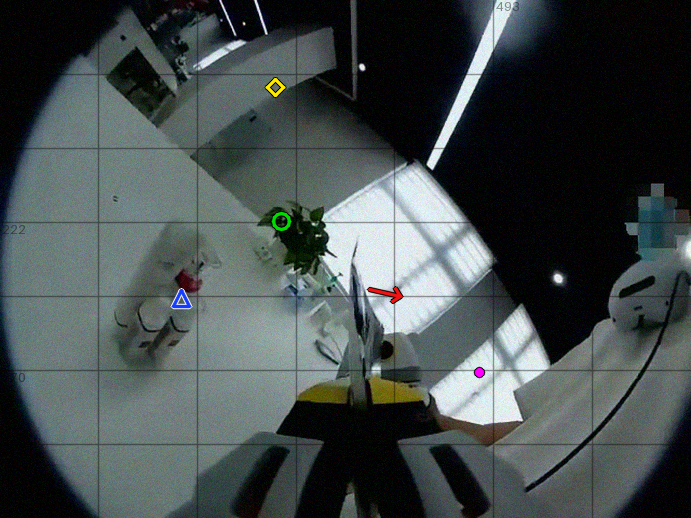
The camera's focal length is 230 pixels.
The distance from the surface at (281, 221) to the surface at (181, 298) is 0.92 m.
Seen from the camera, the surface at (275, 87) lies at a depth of 1.90 m.
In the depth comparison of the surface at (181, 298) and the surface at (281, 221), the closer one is the surface at (181, 298).
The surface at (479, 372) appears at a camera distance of 2.40 m.
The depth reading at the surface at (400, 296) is 2.47 m.
